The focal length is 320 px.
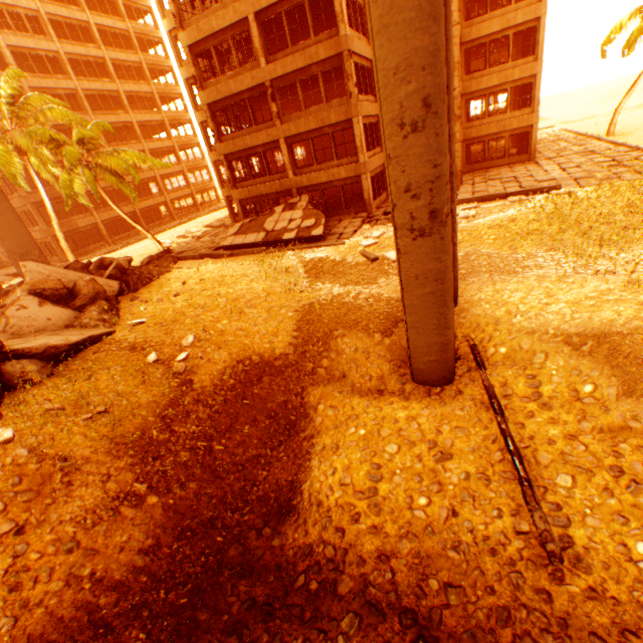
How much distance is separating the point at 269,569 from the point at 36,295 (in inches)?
458

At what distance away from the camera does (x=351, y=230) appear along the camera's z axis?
18.8 metres

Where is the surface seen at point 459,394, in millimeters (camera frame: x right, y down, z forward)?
(3760, 1982, 8750)

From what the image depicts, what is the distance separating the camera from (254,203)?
23688 mm

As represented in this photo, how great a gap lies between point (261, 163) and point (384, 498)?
87.7 ft

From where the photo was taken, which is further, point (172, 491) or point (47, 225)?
point (47, 225)

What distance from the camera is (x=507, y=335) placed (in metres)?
9.46

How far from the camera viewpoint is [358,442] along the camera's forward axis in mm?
7926

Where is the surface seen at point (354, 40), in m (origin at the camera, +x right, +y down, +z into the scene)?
(1.77, -15.20, 17.41)

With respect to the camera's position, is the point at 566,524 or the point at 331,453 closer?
the point at 566,524

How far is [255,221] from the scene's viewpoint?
21.5 m

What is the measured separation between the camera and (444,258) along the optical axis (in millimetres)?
7230

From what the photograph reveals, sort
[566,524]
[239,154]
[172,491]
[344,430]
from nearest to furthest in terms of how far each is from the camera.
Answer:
[566,524] < [172,491] < [344,430] < [239,154]

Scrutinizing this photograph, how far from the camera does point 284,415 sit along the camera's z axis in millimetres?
9062

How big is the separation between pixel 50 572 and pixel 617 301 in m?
13.5

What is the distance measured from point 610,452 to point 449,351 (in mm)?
3639

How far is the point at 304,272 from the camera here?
1528cm

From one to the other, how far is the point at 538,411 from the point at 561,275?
5387 millimetres

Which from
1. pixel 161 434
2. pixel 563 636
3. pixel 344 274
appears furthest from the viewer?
pixel 344 274

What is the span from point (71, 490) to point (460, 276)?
1265cm

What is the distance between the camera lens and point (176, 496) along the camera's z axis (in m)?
6.77

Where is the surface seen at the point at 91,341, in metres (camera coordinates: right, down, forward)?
(-6.82, 0.58, 9.55)

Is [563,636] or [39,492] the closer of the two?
[563,636]
